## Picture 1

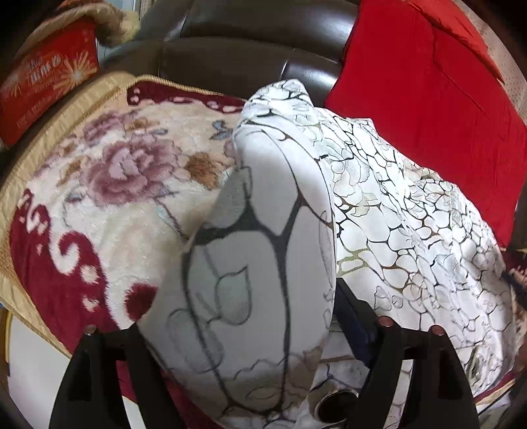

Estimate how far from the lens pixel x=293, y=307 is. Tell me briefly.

Maybe 0.068 m.

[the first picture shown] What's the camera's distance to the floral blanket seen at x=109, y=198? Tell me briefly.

It's about 0.161 m away.

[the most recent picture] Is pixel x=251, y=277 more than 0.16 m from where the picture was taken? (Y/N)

N.

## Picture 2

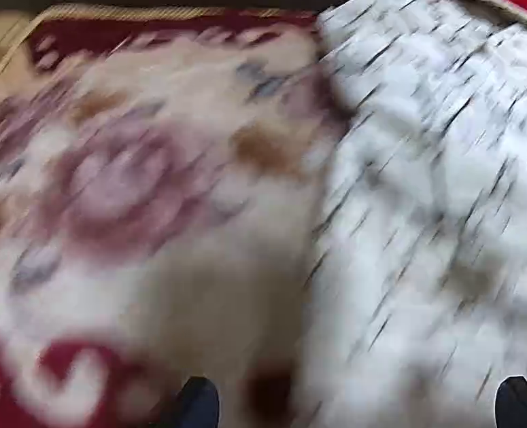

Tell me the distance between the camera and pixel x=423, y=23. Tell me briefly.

It's roughly 0.263 m from the lens.

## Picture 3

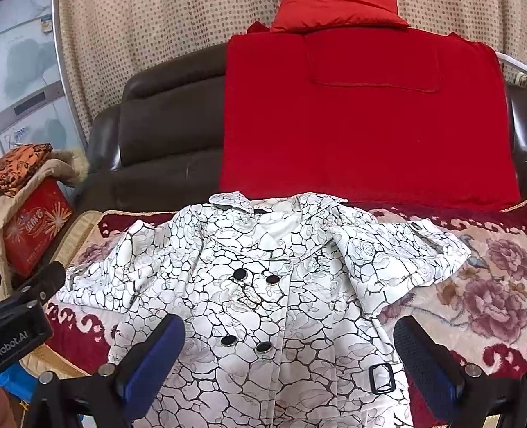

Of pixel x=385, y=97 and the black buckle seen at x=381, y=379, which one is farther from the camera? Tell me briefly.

The more distant is pixel x=385, y=97.

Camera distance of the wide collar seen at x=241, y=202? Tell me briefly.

Close to 0.531 m.

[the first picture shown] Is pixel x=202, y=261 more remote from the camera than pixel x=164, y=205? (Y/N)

N.

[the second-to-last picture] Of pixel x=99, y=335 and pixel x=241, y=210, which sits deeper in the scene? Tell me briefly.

Pixel x=241, y=210, by depth.

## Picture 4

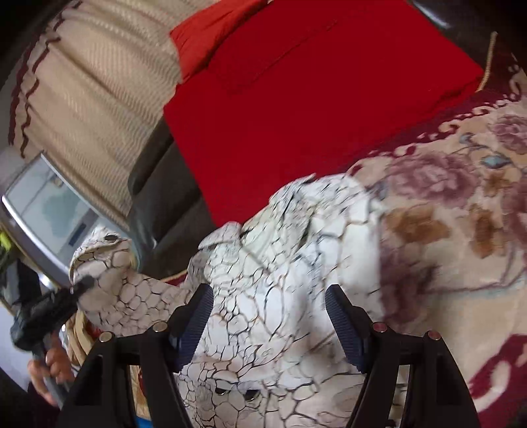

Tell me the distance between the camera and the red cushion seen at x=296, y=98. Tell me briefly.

The red cushion seen at x=296, y=98 sits about 0.372 m away.

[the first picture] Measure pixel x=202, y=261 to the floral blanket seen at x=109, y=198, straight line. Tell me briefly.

About 0.172 m.

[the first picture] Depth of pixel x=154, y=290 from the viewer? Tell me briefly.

Around 0.129 m.

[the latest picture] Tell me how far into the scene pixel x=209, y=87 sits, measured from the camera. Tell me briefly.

Estimated at 0.455 m.

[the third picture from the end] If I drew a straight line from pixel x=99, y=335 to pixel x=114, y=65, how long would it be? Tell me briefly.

Roughly 0.263 m in a straight line.

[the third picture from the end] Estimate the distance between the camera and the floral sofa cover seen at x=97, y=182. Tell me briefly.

0.249 m from the camera.

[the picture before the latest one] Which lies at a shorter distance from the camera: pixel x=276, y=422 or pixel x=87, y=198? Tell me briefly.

Pixel x=276, y=422 is the nearer one.

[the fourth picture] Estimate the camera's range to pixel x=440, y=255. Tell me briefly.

Approximately 0.116 m.

